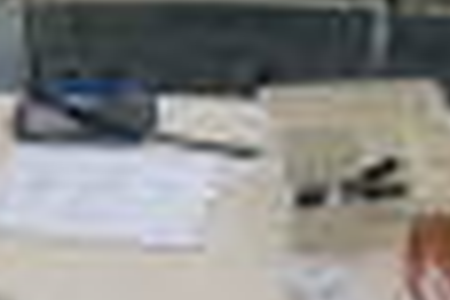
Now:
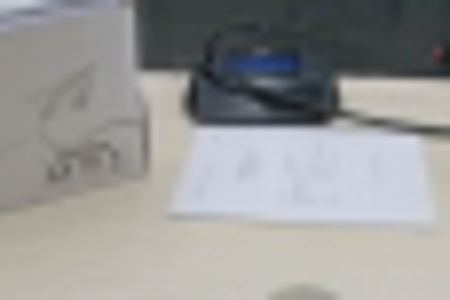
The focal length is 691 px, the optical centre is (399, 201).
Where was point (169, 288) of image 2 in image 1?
out of view
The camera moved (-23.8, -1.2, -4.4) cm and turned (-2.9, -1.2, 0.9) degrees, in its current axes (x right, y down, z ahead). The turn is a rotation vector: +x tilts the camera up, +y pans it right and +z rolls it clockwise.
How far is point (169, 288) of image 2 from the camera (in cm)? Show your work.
Same point in image 1: out of view, so can't triangulate
Depth by eye ≈ 63.3 cm
